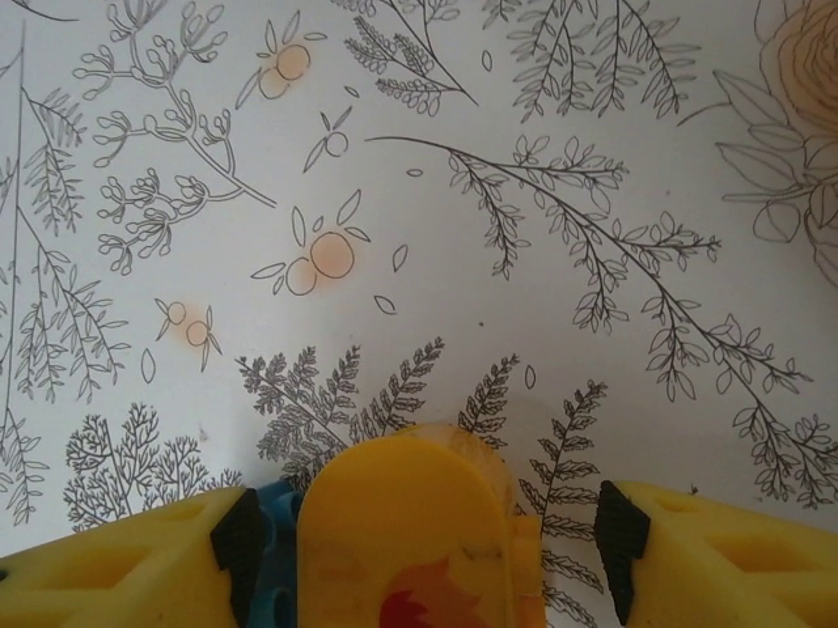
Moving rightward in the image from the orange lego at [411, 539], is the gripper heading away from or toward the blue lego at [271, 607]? away from
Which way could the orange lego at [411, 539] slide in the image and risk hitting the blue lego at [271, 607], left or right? left
